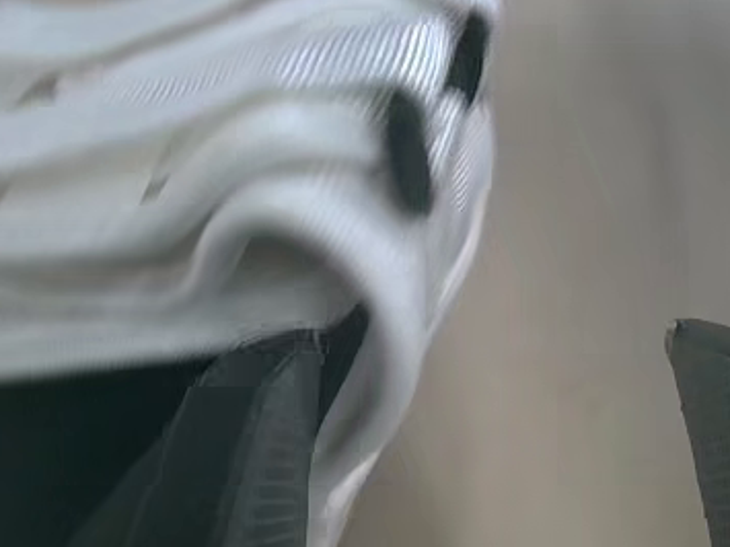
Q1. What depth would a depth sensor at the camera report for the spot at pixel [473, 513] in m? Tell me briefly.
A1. Close to 0.139 meters.

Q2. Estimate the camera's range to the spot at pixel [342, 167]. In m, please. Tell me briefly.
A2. Close to 0.103 meters.

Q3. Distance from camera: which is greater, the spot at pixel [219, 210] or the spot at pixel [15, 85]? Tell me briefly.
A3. the spot at pixel [15, 85]

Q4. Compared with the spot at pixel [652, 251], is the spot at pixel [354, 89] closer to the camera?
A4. yes

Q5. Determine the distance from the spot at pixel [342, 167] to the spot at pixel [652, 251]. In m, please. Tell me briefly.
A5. 0.119 meters

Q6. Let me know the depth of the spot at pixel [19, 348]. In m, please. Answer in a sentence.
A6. The camera is 0.125 meters from the spot at pixel [19, 348].

